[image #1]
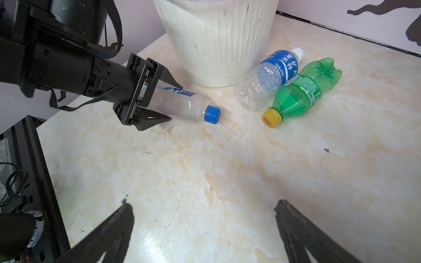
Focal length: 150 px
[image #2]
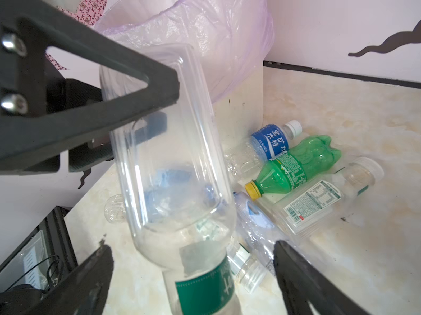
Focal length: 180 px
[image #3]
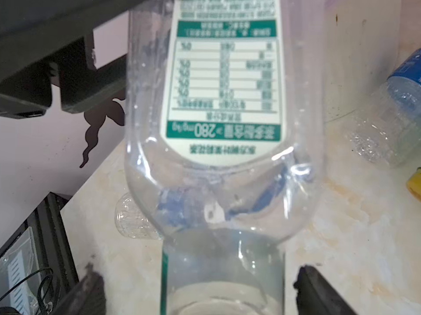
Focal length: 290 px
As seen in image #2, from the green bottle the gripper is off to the left.
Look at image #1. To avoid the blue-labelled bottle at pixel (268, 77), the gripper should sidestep left.
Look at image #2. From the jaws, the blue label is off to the right as seen in the photo.
